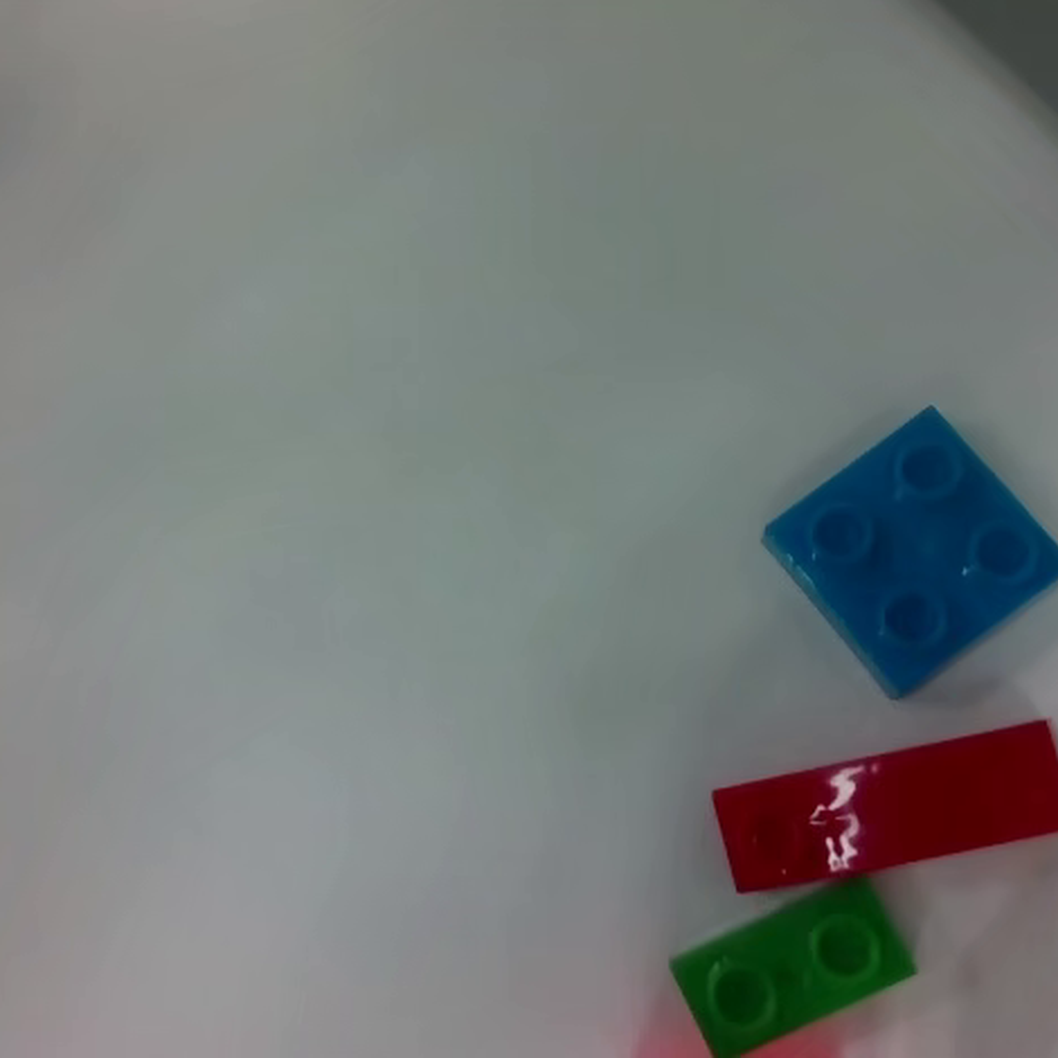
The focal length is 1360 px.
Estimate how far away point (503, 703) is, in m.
0.220
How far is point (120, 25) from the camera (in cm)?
25.7
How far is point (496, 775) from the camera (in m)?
0.218
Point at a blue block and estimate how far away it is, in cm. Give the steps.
Location: (919, 548)
Endpoints: (828, 622), (1000, 480)
Size in pixels = sqrt((1000 - 828)^2 + (622 - 480)^2) = 223 px
Real size ≈ 3.3 cm
Depth = focal length * real size / size in pixels = 1360 * 3.3 / 223 = 20.1 cm
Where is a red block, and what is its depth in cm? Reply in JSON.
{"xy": [897, 804], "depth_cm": 19.6}
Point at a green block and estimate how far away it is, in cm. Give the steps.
Location: (791, 964)
Endpoints: (695, 1012), (893, 921)
Size in pixels = sqrt((893 - 695)^2 + (1012 - 921)^2) = 218 px
Real size ≈ 3.1 cm
Depth = focal length * real size / size in pixels = 1360 * 3.1 / 218 = 19.3 cm
